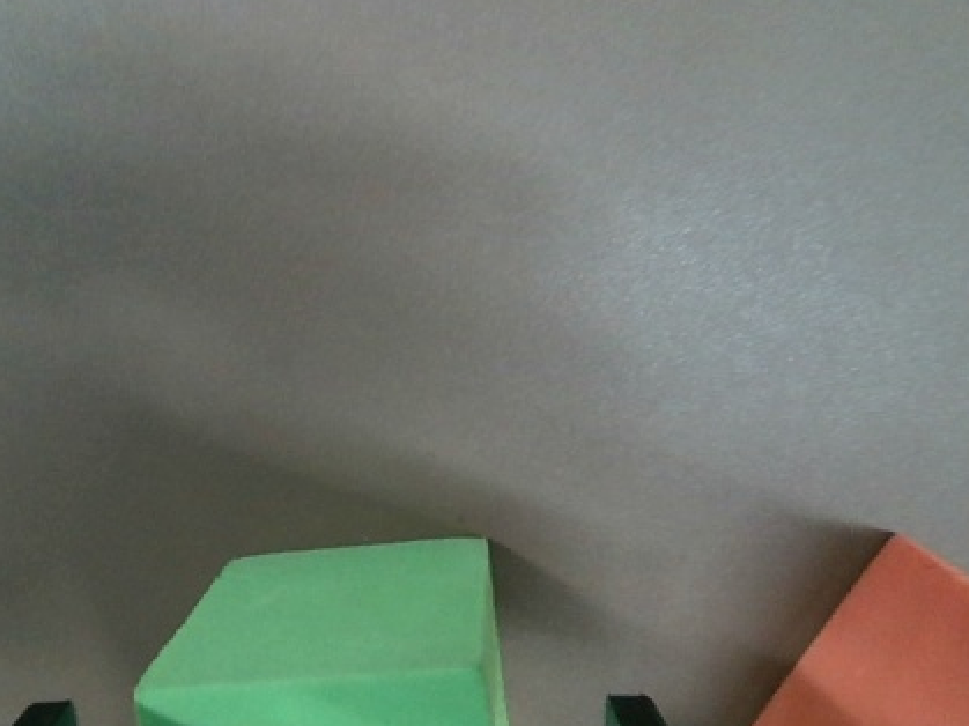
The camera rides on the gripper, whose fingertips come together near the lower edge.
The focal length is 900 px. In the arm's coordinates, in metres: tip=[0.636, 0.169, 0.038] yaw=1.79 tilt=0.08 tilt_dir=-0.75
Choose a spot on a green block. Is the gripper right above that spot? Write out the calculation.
Green block: at (322, 706)
Spot straight below the gripper: (344, 710)
Error right in the image ≈ 0.000 m
Error up in the image ≈ 0.012 m
Image right, in the arm's axes = (cos(yaw), sin(yaw)) = (cos(1.79), sin(1.79)) = (-0.217, 0.976)
Image up, in the arm's axes = (-sin(yaw), cos(yaw)) = (-0.976, -0.217)
Move = error right × image right + error up × image up = 0.000 × (-0.217, 0.976) + 0.012 × (-0.976, -0.217) = (-0.012, -0.003) m
New position = tip + move = (0.636, 0.169) + (-0.012, -0.003) = (0.624, 0.166) m
Length of the move = √((-0.012)² + (-0.003)²) = 0.012 m
Lined up (within 0.02 m)? 0.012 < 0.02, so yes
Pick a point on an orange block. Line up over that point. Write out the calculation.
Orange block: at (944, 722)
Spot straight below the gripper: (344, 710)
Error right in the image ≈ 0.107 m
Error up in the image ≈ 0.000 m
Image right, in the arm's axes = (cos(yaw), sin(yaw)) = (cos(1.79), sin(1.79)) = (-0.217, 0.976)
Image up, in the arm's axes = (-sin(yaw), cos(yaw)) = (-0.976, -0.217)
Move = error right × image right + error up × image up = 0.107 × (-0.217, 0.976) + 0.000 × (-0.976, -0.217) = (-0.023, 0.104) m
New position = tip + move = (0.636, 0.169) + (-0.023, 0.104) = (0.613, 0.273) m
Length of the move = √((-0.023)² + 0.104²) = 0.107 m
Lined up before the move (within 0.02 m)? 0.107 ≥ 0.02, so no
